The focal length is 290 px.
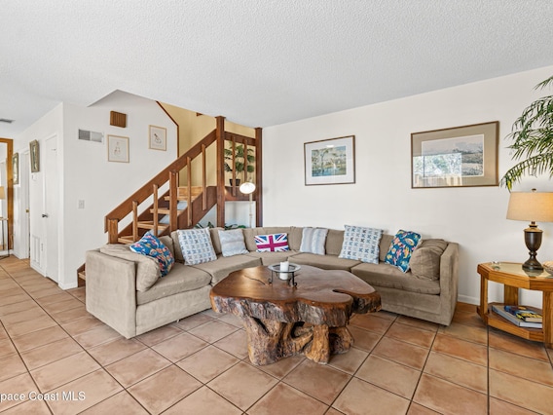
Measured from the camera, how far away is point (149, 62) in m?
2.54

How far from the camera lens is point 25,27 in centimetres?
201

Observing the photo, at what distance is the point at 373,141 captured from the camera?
3877mm

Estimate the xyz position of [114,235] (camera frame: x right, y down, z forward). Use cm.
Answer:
(-205, 35, 353)

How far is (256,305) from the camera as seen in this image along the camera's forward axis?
1875 mm

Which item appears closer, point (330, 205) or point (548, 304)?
point (548, 304)

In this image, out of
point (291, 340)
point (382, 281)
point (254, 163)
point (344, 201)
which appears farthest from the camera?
point (254, 163)

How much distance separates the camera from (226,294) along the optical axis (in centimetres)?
197

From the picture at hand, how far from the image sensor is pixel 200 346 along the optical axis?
230 cm

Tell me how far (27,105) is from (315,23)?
4051 millimetres

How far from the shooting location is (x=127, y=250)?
2.70 m

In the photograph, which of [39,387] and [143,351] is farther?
[143,351]

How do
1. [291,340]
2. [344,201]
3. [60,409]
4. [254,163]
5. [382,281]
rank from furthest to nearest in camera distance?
1. [254,163]
2. [344,201]
3. [382,281]
4. [291,340]
5. [60,409]

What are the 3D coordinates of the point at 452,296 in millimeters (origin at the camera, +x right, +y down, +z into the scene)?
(1616, 823, 2706)

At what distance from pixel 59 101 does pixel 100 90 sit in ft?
2.98

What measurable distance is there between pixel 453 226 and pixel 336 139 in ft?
6.12

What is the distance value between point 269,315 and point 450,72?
291cm

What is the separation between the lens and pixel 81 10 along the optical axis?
5.92 ft

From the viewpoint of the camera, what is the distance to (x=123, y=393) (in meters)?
1.71

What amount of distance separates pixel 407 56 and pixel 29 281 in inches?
214

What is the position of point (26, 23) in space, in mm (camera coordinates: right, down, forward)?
(-1783, -1308, 1964)

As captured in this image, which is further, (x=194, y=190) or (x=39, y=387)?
(x=194, y=190)

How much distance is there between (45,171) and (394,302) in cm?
503
